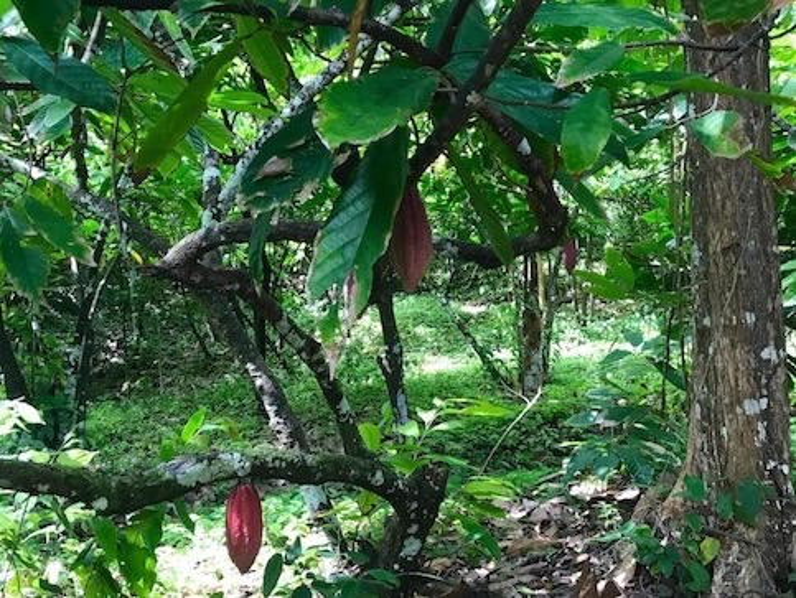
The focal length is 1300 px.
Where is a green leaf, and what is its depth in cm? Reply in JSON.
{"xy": [361, 221], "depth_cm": 183.0}
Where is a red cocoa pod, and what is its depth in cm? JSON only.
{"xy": [411, 239], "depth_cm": 205.3}
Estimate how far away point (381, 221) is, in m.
1.83
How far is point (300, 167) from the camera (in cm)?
194.6
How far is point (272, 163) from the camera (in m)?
1.96
